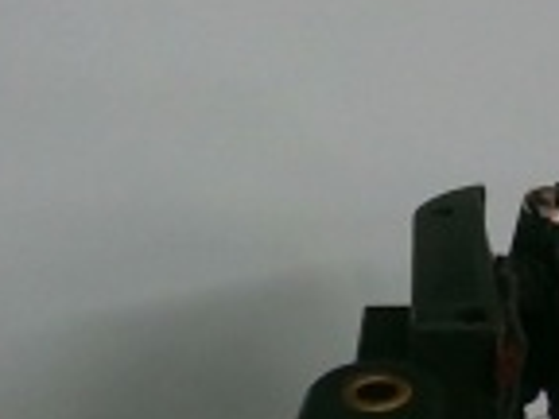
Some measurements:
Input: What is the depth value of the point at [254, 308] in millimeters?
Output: About 150 millimetres
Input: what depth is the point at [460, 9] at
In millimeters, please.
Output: About 211 millimetres
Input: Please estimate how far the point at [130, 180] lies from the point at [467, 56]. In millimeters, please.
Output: About 88 millimetres
